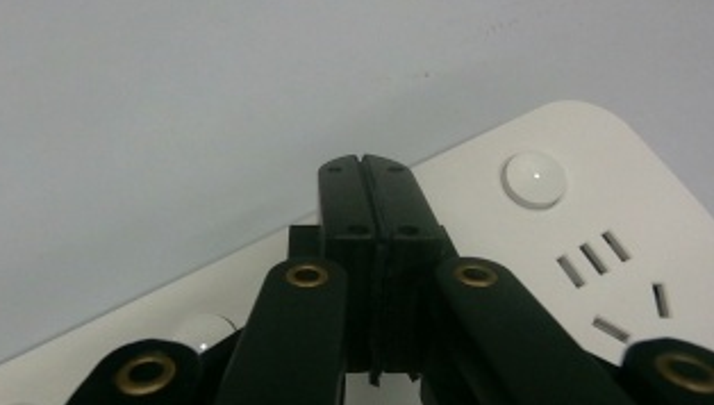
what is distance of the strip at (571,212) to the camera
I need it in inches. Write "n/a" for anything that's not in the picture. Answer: 4.7
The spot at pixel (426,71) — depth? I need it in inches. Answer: 7.0
